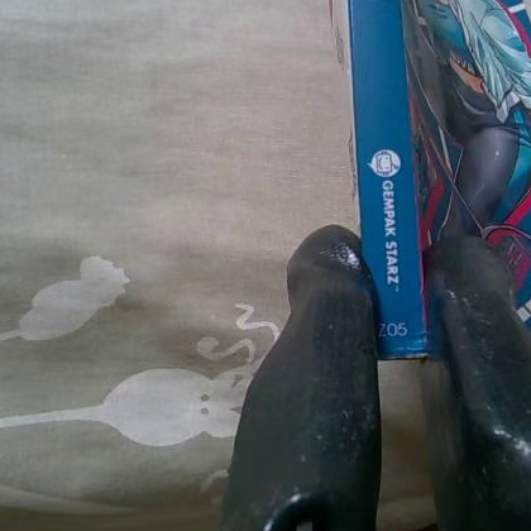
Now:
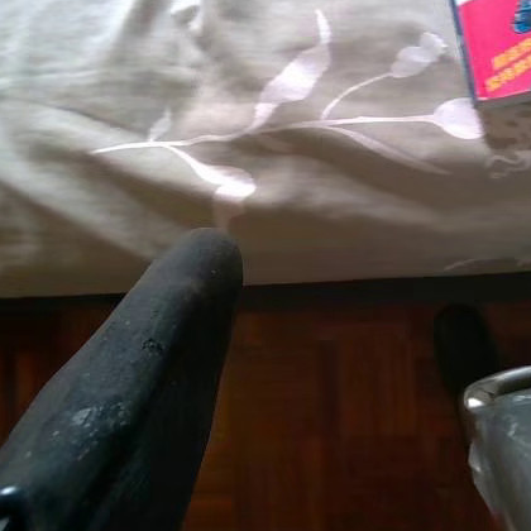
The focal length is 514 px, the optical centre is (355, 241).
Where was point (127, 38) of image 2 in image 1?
out of view
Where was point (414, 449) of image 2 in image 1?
out of view
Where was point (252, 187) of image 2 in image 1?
out of view
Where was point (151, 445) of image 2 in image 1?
on the gripper
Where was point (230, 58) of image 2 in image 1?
out of view
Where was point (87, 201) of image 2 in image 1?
out of view
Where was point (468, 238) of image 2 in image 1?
out of view
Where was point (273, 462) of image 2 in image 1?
out of view
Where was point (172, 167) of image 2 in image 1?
out of view
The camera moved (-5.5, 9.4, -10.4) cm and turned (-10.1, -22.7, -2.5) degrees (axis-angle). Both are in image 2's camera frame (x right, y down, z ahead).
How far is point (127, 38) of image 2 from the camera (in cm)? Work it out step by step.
Same point in image 1: out of view, so can't triangulate
Depth: about 27.9 cm
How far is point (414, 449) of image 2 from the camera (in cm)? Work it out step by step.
Same point in image 1: out of view, so can't triangulate
Depth: about 73.4 cm
